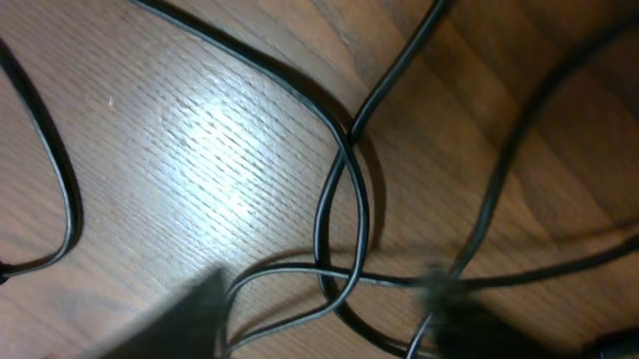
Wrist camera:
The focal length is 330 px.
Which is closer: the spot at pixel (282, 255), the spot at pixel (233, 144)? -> the spot at pixel (233, 144)
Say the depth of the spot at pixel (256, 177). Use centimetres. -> 14.4 cm
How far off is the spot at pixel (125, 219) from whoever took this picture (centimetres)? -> 16.7 cm
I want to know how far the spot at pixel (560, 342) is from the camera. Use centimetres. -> 15.7 cm
